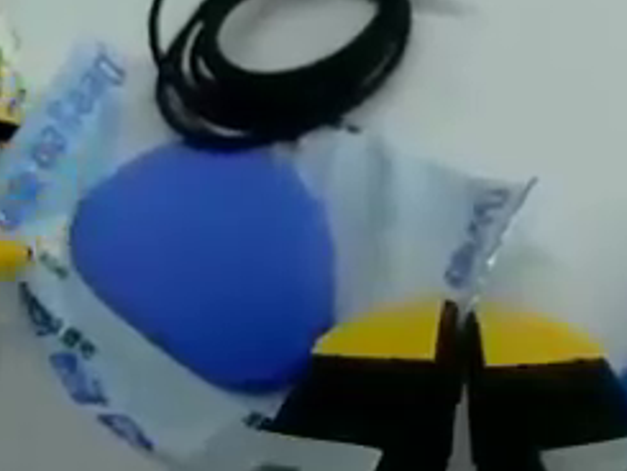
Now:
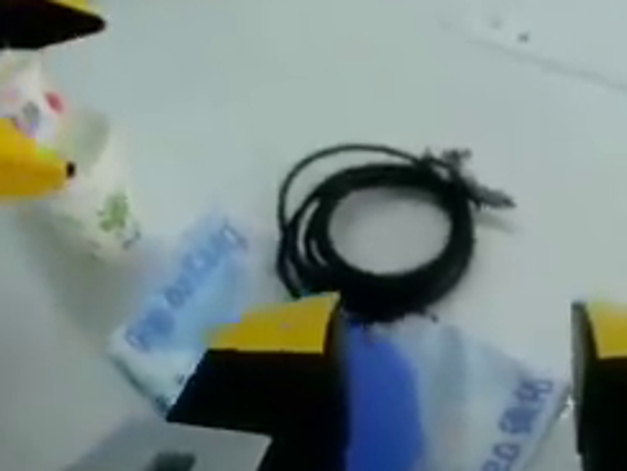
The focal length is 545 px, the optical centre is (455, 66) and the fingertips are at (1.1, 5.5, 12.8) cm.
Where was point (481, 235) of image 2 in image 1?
[421, 18]
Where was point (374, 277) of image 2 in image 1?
[277, 76]
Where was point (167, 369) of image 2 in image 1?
[35, 240]
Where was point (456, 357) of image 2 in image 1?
[385, 181]
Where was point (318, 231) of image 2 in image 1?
[205, 46]
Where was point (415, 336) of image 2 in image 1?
[327, 156]
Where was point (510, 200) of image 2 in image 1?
out of view
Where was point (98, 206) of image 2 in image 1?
out of view
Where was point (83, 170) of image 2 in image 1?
out of view
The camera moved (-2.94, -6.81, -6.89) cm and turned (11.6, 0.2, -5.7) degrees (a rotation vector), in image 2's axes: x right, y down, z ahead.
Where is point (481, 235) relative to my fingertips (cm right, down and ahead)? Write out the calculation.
Match in image 1: (421, 18)
Lens distortion: small
Without the rotation = (421, 18) rotated by (-11.6, -0.2, 5.7) degrees = (418, 125)
Disparity in y = 125 - 235 = -110 px
Pixels from centre = 125 - 66 = 59 px
Depth = (focal length * move down - pixels from centre * move ahead) / disparity = (545 * (-6.81) - 59 * (-6.89)) / (-110) = (-3711.45 - (-406.51)) / (-110) = -3304.94 / (-110) = 30.0 cm
Right of the camera: about 1.5 cm
Down from the camera: about 9.6 cm
Offset = (right, down, depth) - fingertips = (1.5, 9.6, 30.0) - (1.1, 5.5, 12.8) = (0.4, 4.1, 17.2) cm
Would the fingertips close on that exact spot? no
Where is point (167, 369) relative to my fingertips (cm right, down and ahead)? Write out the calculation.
Match in image 1: (35, 240)
Lens distortion: too large to triangulate
Depth: about 20.8 cm
Right of the camera: about -14.0 cm
Down from the camera: about 14.8 cm
Offset = (right, down, depth) - fingertips = (-14.0, 14.8, 20.8) - (1.1, 5.5, 12.8) = (-15.1, 9.3, 8.0) cm
Would the fingertips close on that exact spot? no
